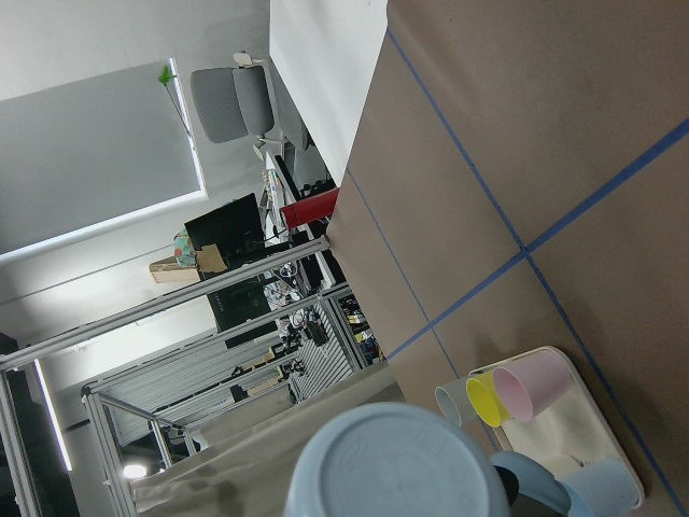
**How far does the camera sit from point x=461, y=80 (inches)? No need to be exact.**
25 inches

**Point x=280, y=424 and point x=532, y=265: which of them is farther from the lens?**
point x=280, y=424

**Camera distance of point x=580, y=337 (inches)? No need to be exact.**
24 inches

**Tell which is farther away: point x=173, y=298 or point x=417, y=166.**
point x=173, y=298

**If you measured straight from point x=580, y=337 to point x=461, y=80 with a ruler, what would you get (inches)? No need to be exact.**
14 inches

